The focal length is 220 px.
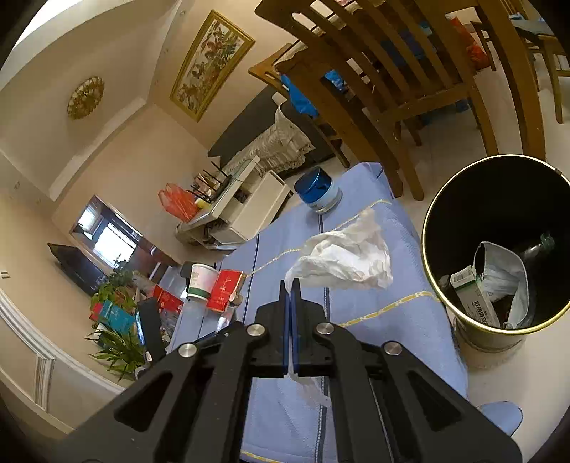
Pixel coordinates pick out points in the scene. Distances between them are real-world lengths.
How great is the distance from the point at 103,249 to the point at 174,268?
1386 mm

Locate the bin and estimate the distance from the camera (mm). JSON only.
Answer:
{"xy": [438, 199], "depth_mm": 246}

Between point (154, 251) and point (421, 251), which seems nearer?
point (421, 251)

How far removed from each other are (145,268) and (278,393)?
3901mm

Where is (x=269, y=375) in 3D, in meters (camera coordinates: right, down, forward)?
(-0.006, 0.053, 0.067)

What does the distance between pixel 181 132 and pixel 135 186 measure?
4.208ft

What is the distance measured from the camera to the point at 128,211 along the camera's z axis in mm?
2771

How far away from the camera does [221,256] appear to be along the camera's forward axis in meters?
2.08

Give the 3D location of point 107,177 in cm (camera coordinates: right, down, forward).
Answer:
(-288.7, -83.8, 253.9)

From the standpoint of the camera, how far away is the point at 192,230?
226.1 cm

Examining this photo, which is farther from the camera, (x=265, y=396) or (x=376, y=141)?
(x=376, y=141)

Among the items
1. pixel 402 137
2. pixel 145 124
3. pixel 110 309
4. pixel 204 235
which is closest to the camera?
pixel 110 309

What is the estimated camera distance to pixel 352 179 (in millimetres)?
378

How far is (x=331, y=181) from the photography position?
1.171ft

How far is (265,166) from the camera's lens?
2.06 metres

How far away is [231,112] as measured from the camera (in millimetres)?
2723

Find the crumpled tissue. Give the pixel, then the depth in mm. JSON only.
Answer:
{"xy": [345, 258], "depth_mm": 127}

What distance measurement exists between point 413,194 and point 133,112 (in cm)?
407.4

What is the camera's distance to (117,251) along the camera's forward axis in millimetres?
2822
